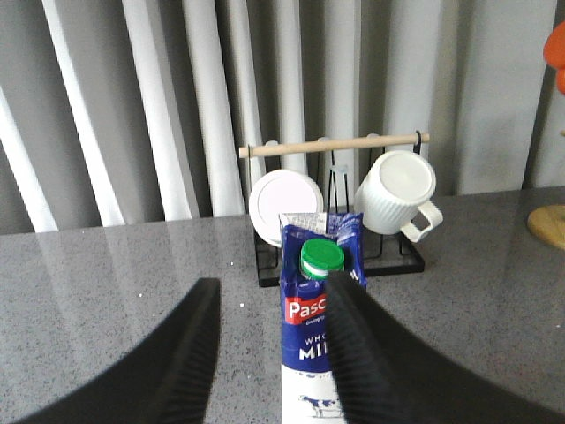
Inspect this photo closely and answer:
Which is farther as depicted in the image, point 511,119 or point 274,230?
point 511,119

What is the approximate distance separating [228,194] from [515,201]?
48.3 cm

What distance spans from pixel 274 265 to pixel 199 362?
0.512 meters

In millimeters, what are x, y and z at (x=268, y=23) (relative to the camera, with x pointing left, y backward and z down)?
(20, -618, -240)

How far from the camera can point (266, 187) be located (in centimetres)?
48.7

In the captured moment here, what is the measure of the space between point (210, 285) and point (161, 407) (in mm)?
43

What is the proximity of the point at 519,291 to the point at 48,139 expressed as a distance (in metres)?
0.706

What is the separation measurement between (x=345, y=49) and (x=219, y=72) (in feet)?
0.612

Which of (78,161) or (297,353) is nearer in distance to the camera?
(297,353)

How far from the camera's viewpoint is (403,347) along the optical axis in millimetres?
78

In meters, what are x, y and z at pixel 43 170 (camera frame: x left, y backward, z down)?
(0.380, -0.693, -0.036)

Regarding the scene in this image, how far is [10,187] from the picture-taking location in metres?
0.725

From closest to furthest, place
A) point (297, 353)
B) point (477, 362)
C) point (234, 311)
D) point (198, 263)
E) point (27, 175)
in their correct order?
point (297, 353), point (477, 362), point (234, 311), point (198, 263), point (27, 175)

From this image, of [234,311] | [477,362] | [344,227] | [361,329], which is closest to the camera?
[361,329]

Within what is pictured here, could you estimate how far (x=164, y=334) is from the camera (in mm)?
84

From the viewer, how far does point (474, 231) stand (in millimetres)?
663

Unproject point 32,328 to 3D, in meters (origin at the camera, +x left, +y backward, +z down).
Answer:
(0.302, -0.527, 0.163)

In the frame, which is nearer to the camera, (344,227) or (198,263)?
(344,227)

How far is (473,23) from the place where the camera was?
65.7 cm

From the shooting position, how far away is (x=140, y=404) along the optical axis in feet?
0.208

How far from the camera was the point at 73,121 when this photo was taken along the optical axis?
2.305ft

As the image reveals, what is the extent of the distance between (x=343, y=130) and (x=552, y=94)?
0.344 metres

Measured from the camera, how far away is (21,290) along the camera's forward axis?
0.595 metres
